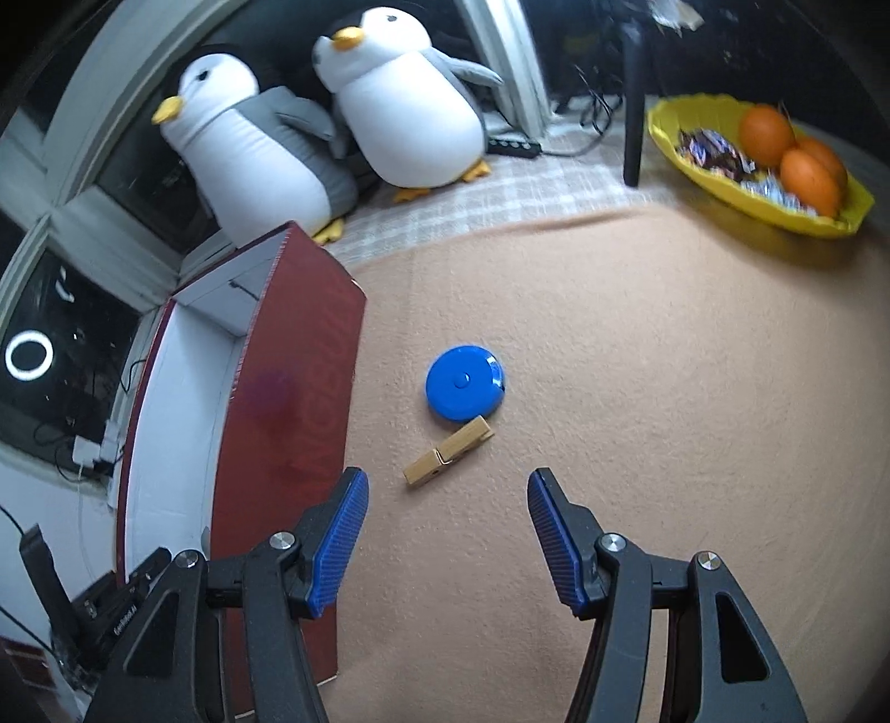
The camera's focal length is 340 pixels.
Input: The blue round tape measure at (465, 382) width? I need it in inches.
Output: 2
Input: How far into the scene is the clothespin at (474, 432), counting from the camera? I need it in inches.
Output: 8
